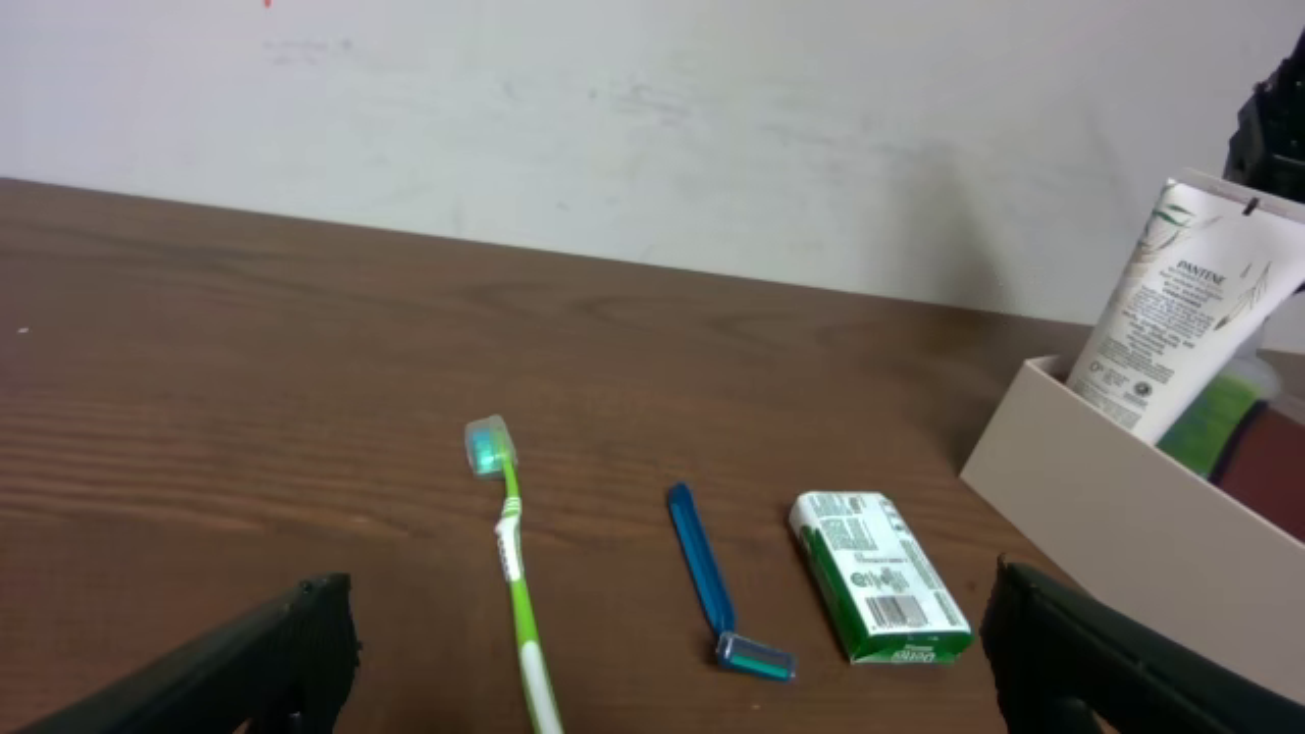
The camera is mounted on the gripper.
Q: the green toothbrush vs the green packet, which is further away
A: green toothbrush
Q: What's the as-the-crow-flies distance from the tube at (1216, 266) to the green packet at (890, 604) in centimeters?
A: 21.9
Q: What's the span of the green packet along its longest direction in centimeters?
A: 8.9
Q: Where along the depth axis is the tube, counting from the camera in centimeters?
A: 30.5
